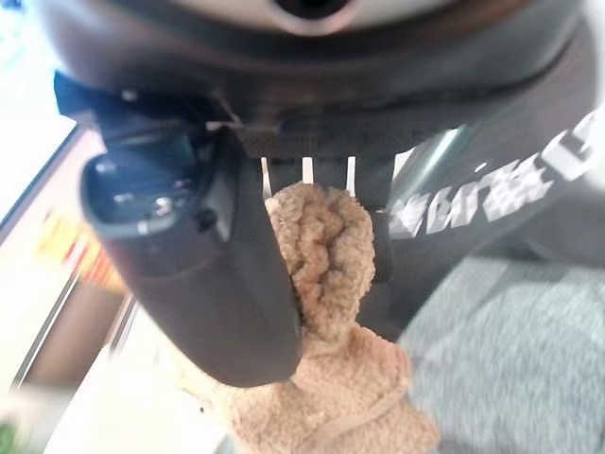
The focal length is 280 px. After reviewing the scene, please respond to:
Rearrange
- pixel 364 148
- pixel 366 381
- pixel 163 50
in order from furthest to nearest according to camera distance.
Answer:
pixel 366 381, pixel 364 148, pixel 163 50

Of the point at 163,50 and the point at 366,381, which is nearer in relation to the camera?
the point at 163,50

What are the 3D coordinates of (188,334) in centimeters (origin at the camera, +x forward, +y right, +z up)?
(6.4, -2.6, -2.3)

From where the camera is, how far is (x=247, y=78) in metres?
0.05

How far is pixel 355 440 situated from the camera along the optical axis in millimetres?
107

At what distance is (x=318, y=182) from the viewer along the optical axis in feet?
0.34

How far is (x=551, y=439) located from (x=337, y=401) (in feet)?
0.27

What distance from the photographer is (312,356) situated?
8.9 cm

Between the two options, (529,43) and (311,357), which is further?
(311,357)

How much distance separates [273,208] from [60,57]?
5.4cm

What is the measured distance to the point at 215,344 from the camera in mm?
69

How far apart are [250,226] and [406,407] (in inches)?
3.91

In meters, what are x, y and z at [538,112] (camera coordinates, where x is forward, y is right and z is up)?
(0.136, 0.113, 0.059)

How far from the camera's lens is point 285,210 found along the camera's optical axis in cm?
8.9

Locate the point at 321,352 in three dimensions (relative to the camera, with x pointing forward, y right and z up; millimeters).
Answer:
(88, 6, -37)

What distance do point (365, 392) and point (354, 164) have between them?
81 millimetres

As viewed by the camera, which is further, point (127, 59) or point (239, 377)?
point (239, 377)

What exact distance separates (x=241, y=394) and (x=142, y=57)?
0.10 meters

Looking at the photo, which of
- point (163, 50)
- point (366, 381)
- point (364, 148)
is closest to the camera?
point (163, 50)

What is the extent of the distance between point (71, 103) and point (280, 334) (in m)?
0.07

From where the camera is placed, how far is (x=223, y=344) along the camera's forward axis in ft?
0.23

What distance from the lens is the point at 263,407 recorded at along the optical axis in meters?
0.10

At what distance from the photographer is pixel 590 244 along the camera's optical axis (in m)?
0.12
